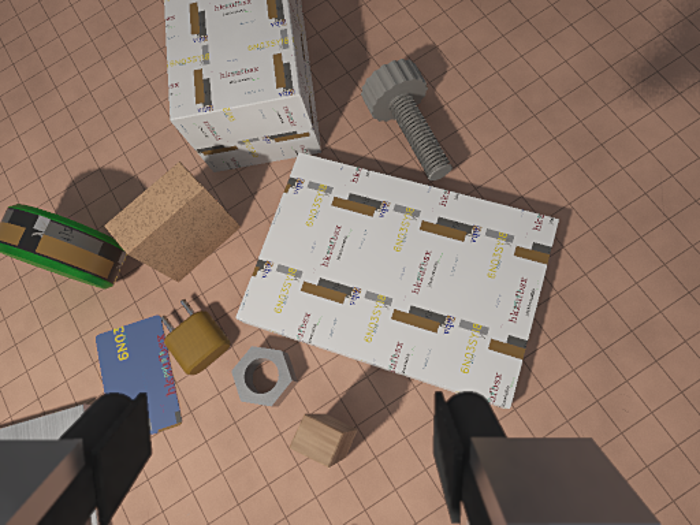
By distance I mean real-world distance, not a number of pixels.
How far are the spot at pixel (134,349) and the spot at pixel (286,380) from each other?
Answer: 12.8 cm
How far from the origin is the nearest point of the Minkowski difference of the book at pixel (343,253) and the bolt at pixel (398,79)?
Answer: 0.5 cm
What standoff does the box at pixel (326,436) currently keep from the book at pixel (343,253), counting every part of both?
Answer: 4.3 cm
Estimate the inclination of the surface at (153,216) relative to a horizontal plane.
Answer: 1°
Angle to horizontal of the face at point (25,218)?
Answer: 4°
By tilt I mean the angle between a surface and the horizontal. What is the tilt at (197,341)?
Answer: 0°
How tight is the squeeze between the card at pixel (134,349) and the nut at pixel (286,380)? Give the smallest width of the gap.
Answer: 5.0 cm
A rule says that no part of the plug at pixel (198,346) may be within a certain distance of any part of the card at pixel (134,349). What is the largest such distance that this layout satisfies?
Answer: 0.7 cm
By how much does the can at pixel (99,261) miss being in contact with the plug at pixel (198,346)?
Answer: 4.2 cm
